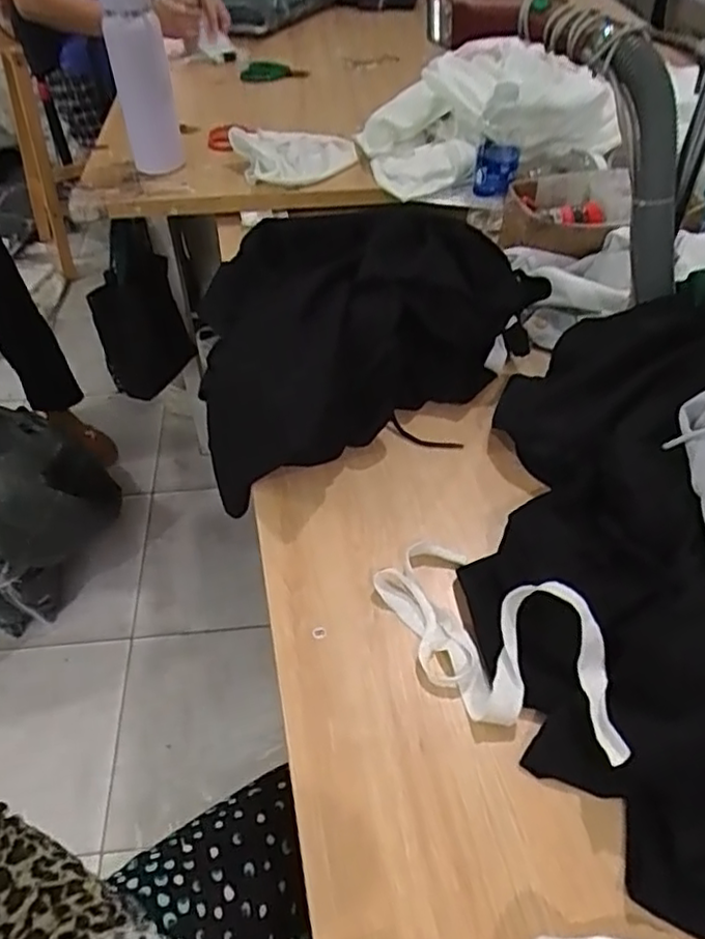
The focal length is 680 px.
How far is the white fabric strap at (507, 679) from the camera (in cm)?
52.9
